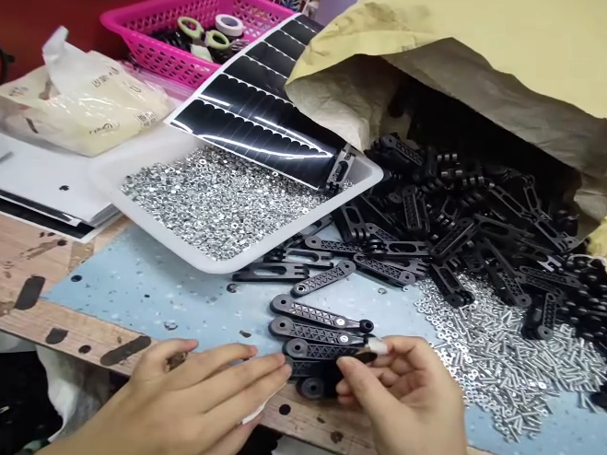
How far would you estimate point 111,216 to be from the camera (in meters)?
0.293

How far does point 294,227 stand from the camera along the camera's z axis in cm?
28.6

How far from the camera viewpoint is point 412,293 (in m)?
0.313

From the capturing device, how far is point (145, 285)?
0.265 m

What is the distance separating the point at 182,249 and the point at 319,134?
9.41 inches

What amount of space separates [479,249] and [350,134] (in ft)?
0.760

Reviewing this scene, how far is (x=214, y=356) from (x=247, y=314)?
78 mm

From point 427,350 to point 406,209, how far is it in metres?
0.194

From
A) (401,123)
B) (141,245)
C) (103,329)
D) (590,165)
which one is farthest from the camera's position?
(401,123)

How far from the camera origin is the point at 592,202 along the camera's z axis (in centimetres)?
34.2

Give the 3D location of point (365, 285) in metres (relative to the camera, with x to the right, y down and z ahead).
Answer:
(0.068, 0.084, 0.308)

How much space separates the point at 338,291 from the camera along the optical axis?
29.8 centimetres

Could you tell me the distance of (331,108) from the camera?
0.337 metres

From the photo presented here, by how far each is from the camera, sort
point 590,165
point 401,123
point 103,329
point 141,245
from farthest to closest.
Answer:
point 401,123 > point 590,165 > point 141,245 > point 103,329

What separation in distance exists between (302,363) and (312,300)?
0.255 feet

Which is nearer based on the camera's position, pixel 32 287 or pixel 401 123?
pixel 32 287

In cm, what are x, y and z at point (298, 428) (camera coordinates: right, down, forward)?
(-0.4, 21.1, 21.8)

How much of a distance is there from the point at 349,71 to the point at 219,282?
1.206 ft

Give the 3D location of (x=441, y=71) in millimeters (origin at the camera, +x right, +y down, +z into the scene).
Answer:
(143, -212, 302)

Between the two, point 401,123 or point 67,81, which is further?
point 401,123

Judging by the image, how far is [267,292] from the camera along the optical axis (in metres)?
0.281

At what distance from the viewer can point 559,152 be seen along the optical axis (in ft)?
1.152

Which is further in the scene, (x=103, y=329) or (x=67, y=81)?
(x=67, y=81)
